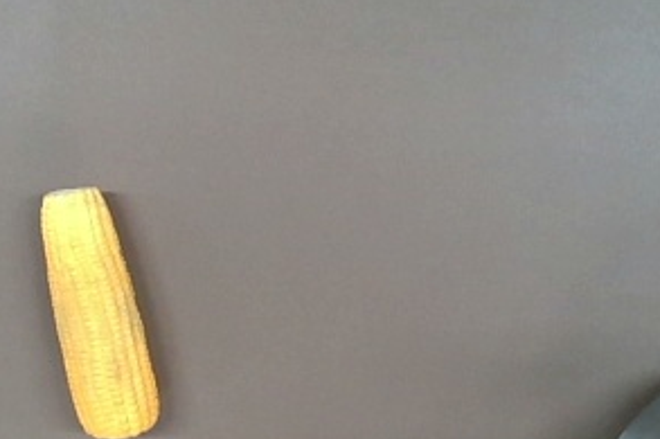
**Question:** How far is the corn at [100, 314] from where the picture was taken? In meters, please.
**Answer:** 0.510m

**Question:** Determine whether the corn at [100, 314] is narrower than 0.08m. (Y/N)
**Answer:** Y

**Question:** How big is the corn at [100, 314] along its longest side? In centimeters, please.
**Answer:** 15.2cm

